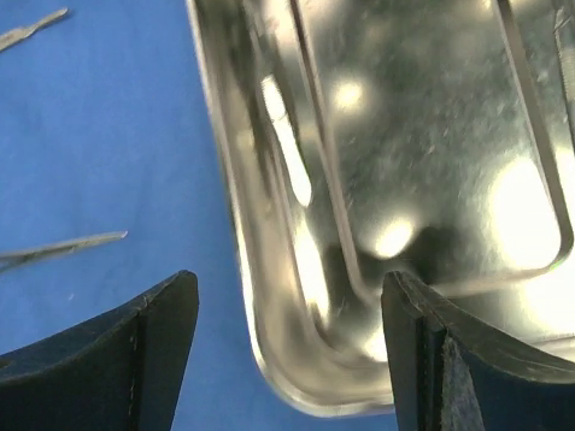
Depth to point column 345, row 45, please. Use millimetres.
253 millimetres or so.
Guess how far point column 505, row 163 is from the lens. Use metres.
I'd estimate 0.226 metres.
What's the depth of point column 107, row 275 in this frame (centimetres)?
Looks like 28.0 centimetres.
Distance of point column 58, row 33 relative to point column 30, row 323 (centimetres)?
I get 17.9 centimetres.
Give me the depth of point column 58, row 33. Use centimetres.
About 30.1 centimetres from the camera.
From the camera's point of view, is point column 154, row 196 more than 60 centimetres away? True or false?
false
